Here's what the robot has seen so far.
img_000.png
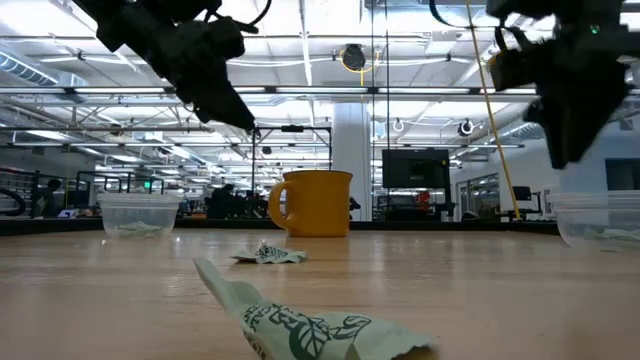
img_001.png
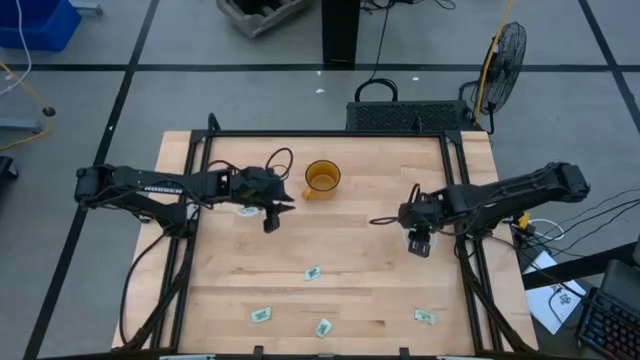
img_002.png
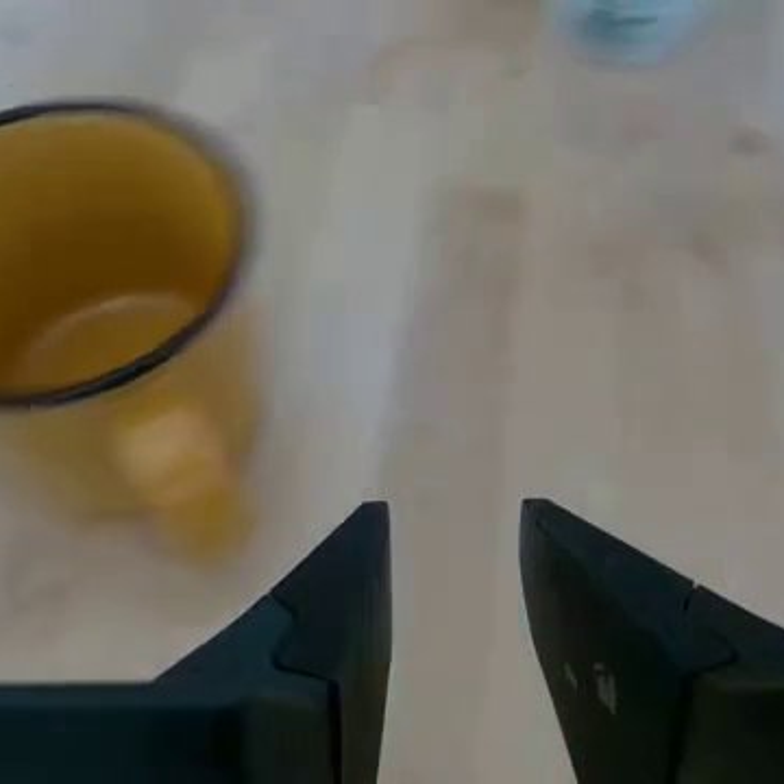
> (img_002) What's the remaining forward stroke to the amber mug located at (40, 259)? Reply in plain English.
6.3 inches in the pointing direction.
